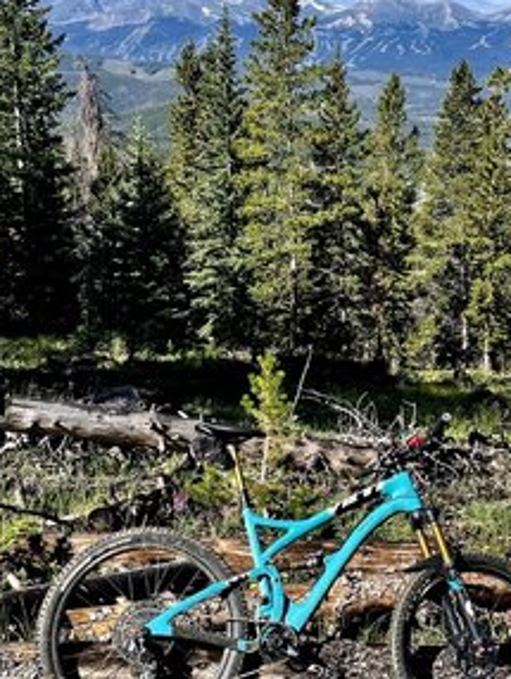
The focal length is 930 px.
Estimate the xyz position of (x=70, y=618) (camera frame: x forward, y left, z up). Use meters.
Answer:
(4.75, 0.89, -1.36)

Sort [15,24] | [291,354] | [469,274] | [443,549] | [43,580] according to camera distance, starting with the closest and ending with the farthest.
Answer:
1. [443,549]
2. [43,580]
3. [291,354]
4. [15,24]
5. [469,274]

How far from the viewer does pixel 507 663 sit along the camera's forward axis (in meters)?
4.56

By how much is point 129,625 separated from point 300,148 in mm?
34086

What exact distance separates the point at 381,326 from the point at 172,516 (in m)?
44.5

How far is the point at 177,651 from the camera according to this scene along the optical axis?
4.63 m

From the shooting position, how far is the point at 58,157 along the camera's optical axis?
149ft

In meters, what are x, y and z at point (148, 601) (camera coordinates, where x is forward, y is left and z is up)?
(4.65, 0.50, -1.26)

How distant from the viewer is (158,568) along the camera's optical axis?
191 inches

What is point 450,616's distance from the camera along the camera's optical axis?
442 cm

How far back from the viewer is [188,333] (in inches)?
1845

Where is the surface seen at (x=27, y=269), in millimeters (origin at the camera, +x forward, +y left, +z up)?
(44673, 10529, 3316)

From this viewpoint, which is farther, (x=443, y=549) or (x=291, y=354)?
(x=291, y=354)

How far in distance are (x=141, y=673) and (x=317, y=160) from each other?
121 feet

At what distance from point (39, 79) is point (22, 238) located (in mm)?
7950

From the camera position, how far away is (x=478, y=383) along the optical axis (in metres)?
30.7

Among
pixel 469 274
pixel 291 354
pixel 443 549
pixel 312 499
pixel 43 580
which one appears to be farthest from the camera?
pixel 469 274

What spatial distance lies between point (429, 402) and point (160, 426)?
524 inches

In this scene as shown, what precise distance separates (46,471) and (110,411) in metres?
1.11

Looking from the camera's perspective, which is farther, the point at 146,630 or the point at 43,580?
the point at 43,580

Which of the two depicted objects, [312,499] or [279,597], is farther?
[312,499]

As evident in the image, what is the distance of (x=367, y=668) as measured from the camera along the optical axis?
4749 millimetres

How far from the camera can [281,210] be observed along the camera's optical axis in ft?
125
